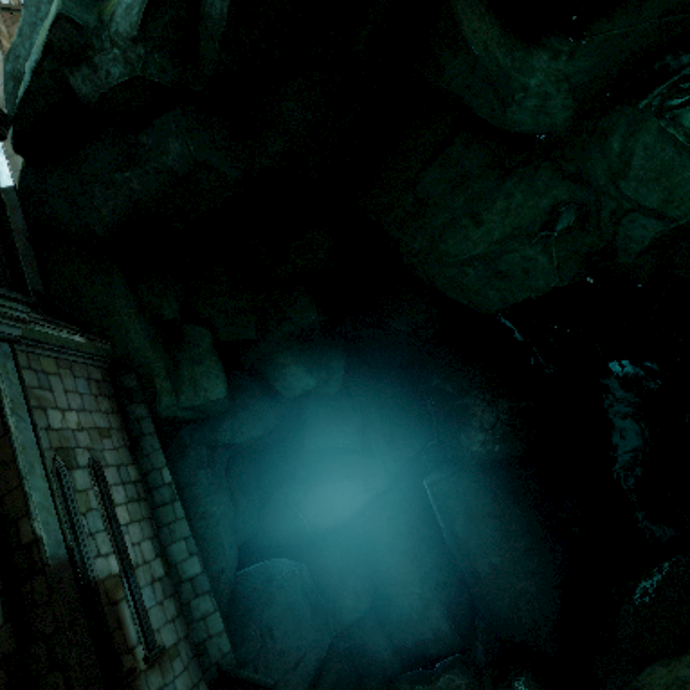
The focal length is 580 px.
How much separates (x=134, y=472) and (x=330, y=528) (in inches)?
327

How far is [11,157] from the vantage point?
15287mm

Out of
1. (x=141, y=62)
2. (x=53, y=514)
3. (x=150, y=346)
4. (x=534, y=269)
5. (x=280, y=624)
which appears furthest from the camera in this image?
(x=280, y=624)

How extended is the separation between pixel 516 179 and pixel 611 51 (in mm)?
3315

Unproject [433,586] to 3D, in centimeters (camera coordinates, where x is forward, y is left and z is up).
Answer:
(1795, -242, -690)

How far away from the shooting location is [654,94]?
23.7 feet

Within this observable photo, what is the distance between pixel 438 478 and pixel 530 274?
9.43 m

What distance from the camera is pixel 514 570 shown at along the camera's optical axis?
1784 centimetres

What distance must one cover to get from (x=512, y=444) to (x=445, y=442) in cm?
196

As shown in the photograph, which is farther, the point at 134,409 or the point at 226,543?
the point at 226,543

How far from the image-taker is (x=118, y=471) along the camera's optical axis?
32.5 ft

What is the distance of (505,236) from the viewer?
10529 mm

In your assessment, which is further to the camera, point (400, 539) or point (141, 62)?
point (400, 539)

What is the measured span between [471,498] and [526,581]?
2.63m

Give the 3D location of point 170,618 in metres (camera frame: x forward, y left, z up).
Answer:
(9.58, 2.89, -4.43)

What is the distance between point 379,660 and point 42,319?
13920 mm

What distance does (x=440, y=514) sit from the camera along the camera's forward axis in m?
18.5

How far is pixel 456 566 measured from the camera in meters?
18.7

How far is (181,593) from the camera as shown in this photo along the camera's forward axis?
33.3ft

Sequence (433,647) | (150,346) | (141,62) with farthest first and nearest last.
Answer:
(433,647), (150,346), (141,62)

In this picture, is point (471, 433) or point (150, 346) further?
point (471, 433)

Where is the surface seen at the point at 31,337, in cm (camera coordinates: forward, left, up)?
(865, 499, 11)

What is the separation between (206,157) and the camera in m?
9.26
